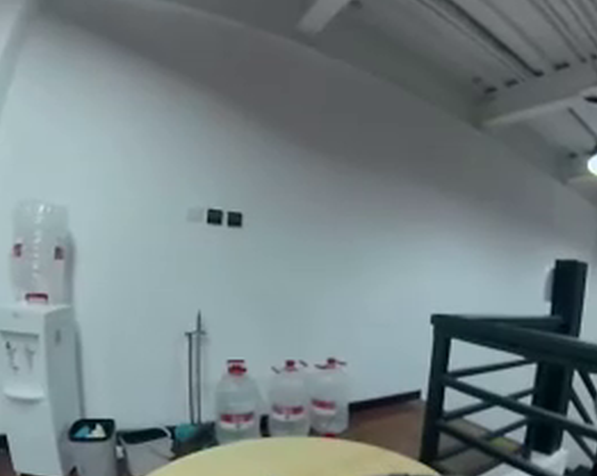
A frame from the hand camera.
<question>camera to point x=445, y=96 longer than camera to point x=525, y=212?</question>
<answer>nope</answer>
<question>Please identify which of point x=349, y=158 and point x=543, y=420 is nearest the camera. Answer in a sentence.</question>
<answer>In this photo, of point x=349, y=158 and point x=543, y=420, the one closer to the camera is point x=543, y=420.</answer>
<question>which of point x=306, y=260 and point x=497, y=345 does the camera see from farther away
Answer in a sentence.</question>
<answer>Of point x=306, y=260 and point x=497, y=345, the one with the larger depth is point x=306, y=260.</answer>
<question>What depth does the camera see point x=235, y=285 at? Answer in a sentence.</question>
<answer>Point x=235, y=285 has a depth from the camera of 2.07 m.</answer>
